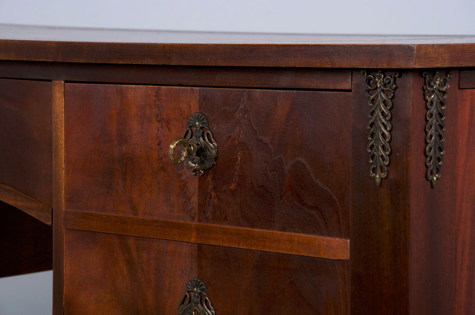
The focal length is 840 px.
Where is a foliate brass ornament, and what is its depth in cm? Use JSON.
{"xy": [435, 123], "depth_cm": 86.1}
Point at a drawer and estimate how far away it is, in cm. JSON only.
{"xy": [249, 159], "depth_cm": 92.4}
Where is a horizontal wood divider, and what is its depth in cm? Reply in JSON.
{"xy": [210, 234], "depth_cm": 95.5}
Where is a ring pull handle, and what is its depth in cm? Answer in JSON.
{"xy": [195, 146], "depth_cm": 93.6}
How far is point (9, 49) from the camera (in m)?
1.04
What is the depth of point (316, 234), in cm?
90.5
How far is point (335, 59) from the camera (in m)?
0.85
